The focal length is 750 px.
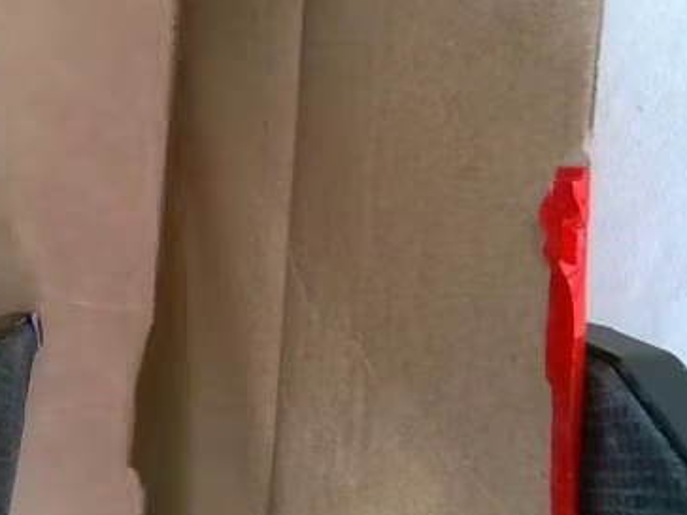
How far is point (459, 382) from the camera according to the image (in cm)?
9.0

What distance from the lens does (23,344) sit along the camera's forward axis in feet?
0.28

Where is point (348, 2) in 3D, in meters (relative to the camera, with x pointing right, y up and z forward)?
(0.000, 0.040, 0.118)

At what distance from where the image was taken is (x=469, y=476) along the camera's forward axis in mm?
89

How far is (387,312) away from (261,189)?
0.125 feet

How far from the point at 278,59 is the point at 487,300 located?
6.3cm

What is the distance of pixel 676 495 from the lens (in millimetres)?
71

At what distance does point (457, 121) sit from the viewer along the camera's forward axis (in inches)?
3.71

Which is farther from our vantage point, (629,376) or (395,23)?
(395,23)

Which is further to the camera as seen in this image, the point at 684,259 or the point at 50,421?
the point at 684,259

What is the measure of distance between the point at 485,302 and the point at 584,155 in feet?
0.06

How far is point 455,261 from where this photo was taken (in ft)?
0.30

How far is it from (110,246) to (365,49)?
0.158 ft

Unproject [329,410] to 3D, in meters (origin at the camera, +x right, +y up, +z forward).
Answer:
(-0.002, -0.024, 0.116)

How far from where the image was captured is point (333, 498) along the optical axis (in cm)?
11.4

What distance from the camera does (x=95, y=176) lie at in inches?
3.85

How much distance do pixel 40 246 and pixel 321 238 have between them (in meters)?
0.04

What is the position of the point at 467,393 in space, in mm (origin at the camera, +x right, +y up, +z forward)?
(14, -16, 89)

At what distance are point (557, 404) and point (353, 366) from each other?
0.121 feet

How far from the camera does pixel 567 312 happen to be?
0.08 metres

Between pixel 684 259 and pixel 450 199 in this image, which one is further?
pixel 684 259
